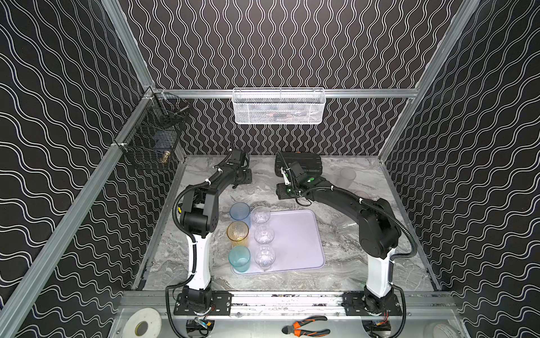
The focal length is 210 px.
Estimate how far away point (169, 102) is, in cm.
100.4
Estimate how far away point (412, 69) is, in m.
0.883
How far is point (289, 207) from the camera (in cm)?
101.8
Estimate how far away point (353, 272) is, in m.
0.826
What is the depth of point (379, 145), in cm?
119.6
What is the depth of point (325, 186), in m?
0.651
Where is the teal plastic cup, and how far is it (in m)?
(239, 257), 0.853 m
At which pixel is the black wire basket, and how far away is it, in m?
(150, 137), 0.952 m
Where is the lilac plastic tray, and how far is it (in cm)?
(297, 244), 89.6 cm
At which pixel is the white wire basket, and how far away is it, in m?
(254, 105), 1.298 m
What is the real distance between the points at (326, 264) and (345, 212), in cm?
36.5
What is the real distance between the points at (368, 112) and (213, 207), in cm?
89.9
